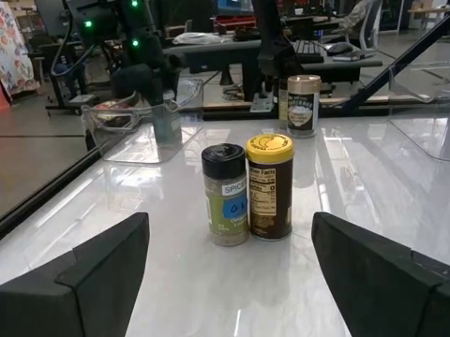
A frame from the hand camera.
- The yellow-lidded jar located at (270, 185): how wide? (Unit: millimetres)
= 44
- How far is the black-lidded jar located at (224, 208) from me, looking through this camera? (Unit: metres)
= 0.31
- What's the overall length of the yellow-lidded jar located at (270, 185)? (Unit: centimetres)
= 12
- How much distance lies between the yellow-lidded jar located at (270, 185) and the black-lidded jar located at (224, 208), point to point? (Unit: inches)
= 2
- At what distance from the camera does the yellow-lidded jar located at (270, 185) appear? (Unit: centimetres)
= 31
